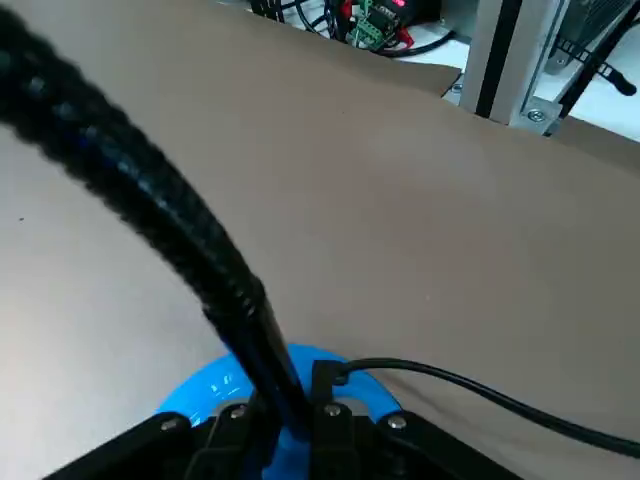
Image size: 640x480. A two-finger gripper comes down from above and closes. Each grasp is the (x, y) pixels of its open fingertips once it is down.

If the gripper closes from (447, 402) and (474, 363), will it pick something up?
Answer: Yes

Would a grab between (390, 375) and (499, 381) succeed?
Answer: No

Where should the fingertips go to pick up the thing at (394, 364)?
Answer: [[443, 409], [452, 351]]

